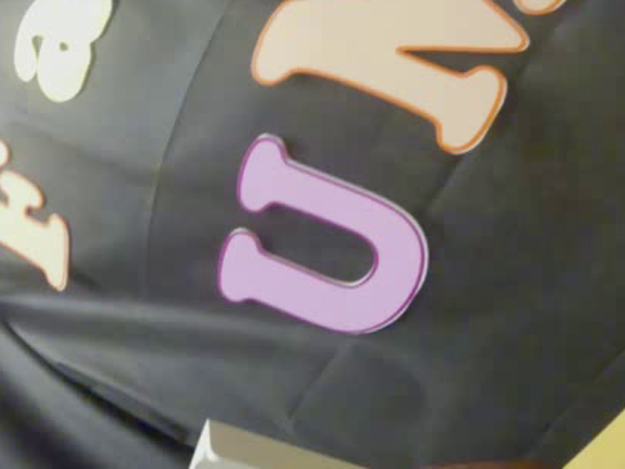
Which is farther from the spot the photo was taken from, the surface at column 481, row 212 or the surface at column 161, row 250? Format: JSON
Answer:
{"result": "surface at column 161, row 250"}
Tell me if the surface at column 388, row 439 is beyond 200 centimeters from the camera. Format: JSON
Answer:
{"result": false}
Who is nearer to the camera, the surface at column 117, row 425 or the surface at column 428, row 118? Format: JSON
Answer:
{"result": "surface at column 428, row 118"}
